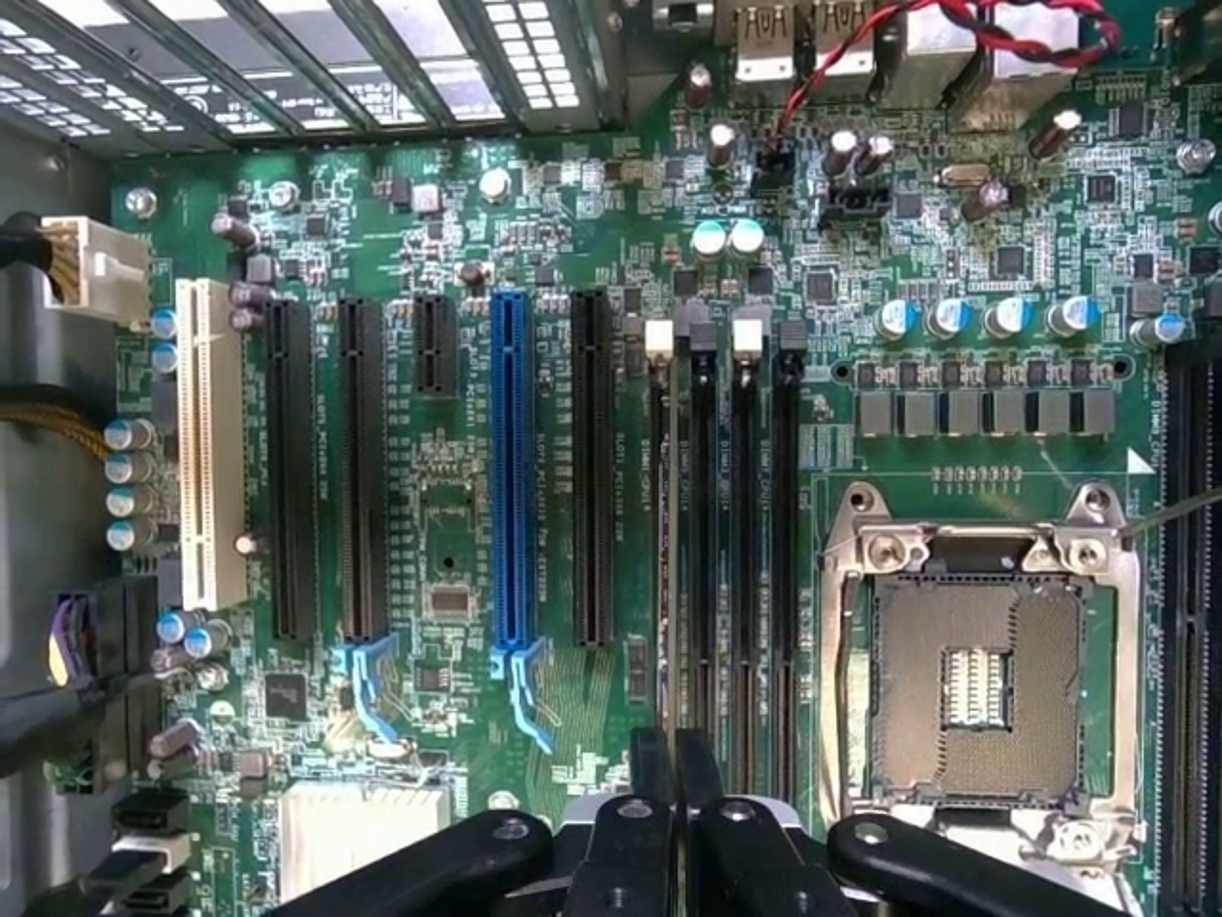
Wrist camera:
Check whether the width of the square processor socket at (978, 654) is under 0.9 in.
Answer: No.
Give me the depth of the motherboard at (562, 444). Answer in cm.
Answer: Roughly 19.7 cm.
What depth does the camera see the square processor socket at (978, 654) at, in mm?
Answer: Roughly 187 mm.
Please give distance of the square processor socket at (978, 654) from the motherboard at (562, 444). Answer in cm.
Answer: Roughly 11.8 cm.
